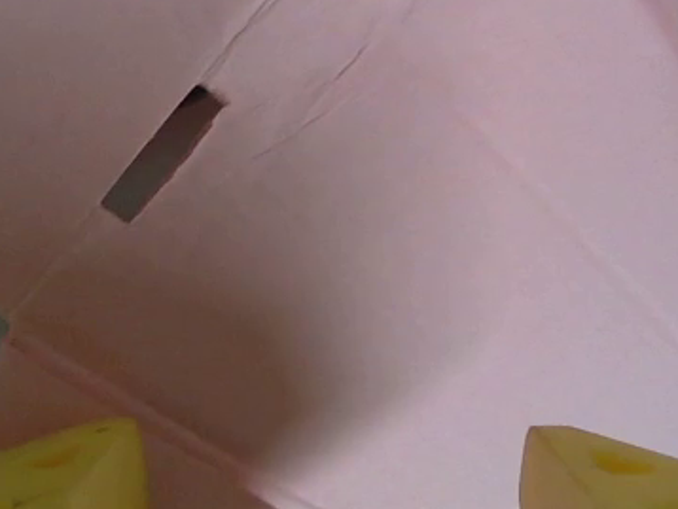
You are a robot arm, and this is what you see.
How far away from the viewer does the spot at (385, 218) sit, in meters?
0.117
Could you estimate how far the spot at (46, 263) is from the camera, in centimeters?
9.2
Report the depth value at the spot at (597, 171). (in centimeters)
14.0
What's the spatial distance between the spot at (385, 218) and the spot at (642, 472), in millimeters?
53
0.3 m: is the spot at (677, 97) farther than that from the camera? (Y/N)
N
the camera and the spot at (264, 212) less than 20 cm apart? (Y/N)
Y
